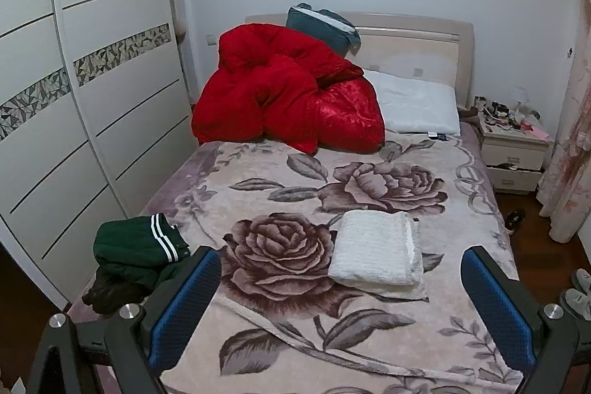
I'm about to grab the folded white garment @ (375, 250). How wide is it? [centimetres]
Probably around 25.0 centimetres.
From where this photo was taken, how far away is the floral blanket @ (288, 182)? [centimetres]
Somewhere near 119.5 centimetres.
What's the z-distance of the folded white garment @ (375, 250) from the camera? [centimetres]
Around 80.1 centimetres.
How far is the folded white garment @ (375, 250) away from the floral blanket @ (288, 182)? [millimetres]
Estimated: 523 millimetres.
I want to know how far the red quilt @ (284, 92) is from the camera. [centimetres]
I'd estimate 132.5 centimetres.
